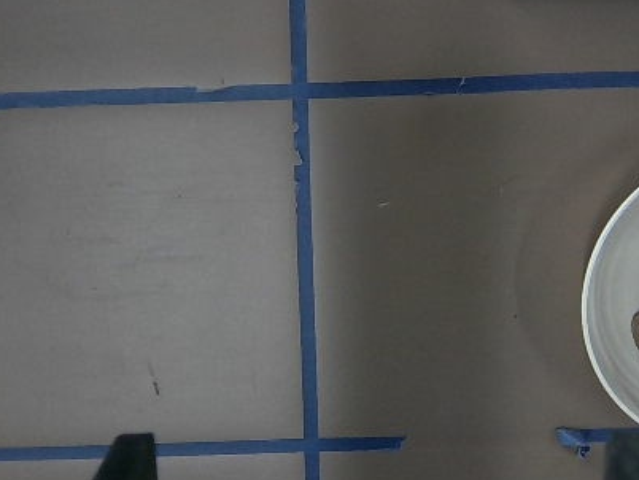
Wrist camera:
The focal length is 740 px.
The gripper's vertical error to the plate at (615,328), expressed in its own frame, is 7.0 cm down.
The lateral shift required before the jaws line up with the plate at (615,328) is 18.0 cm right.
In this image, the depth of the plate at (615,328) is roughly 48.1 cm.
